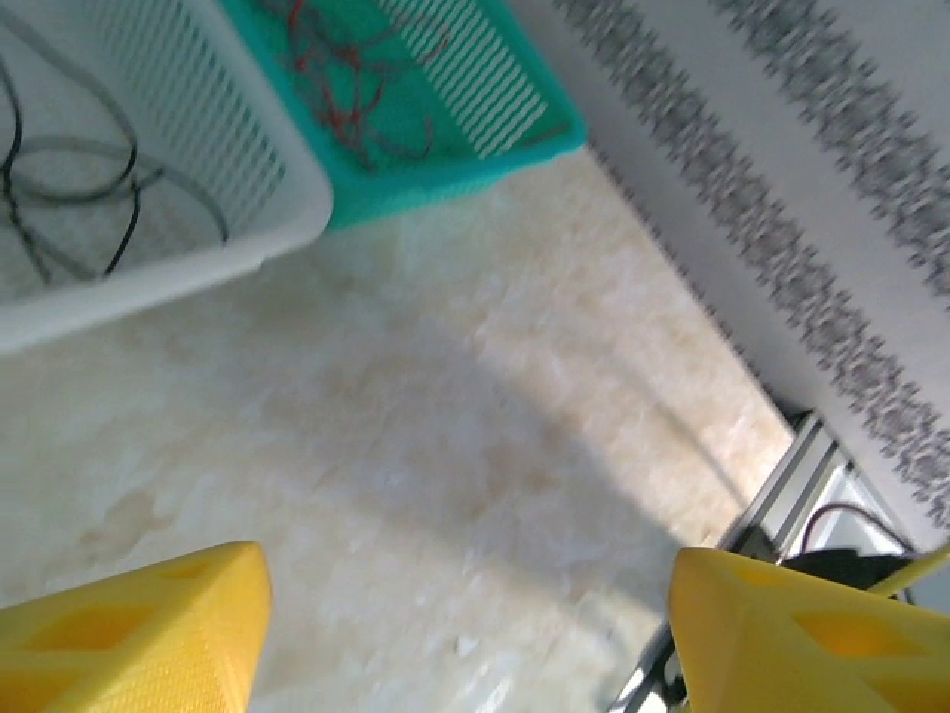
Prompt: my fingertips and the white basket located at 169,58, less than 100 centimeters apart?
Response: yes

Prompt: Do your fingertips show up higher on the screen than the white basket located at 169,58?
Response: no

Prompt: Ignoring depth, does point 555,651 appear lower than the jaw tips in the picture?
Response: yes

